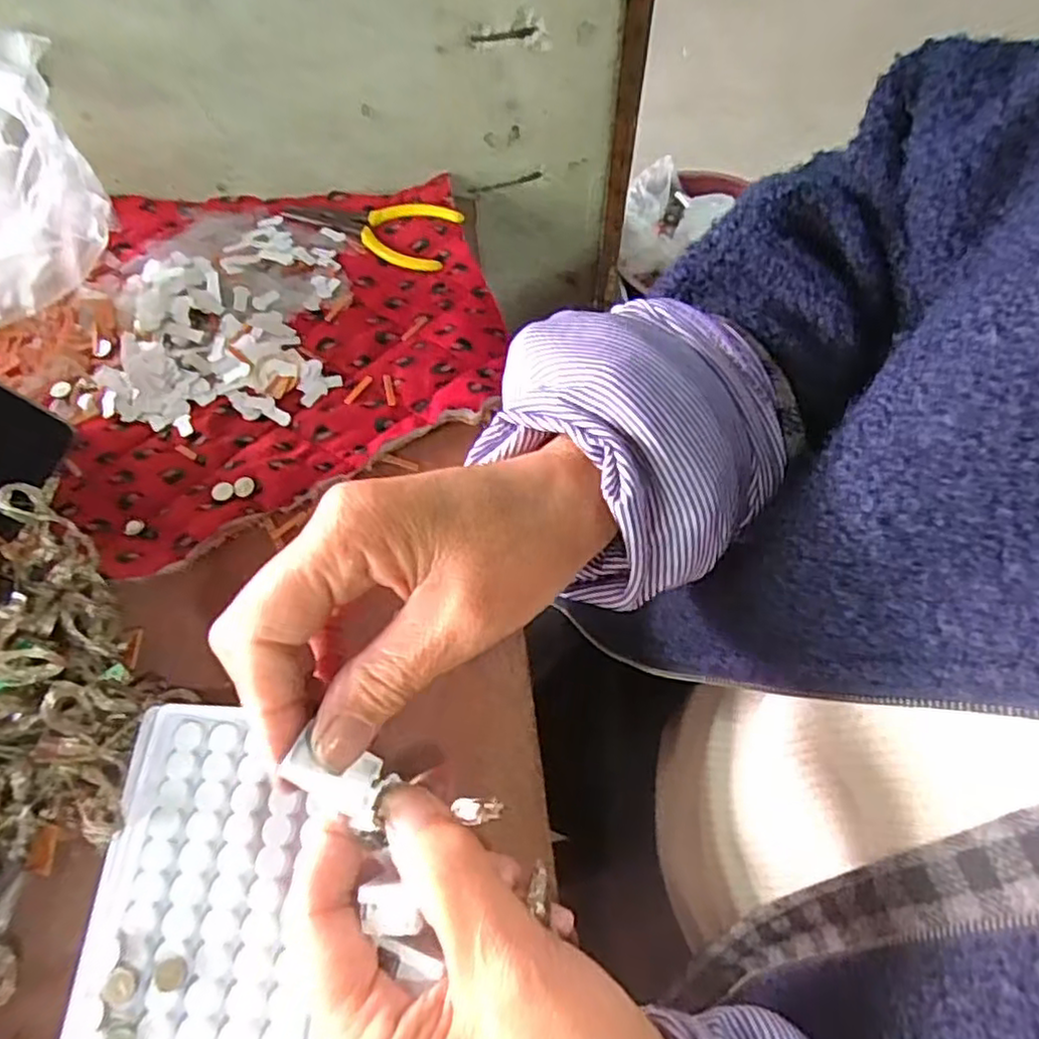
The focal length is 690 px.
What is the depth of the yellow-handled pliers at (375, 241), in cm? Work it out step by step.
Edges: (284, 212), (464, 222)
Actual span across the view ~ 12.4 cm
Span in pixels = sqrt((464 - 284)**2 + (222 - 212)**2) = 180 px
Depth = focal length * actual span / span in pixels = 690 * 12.4 / 180 = 47.5 cm
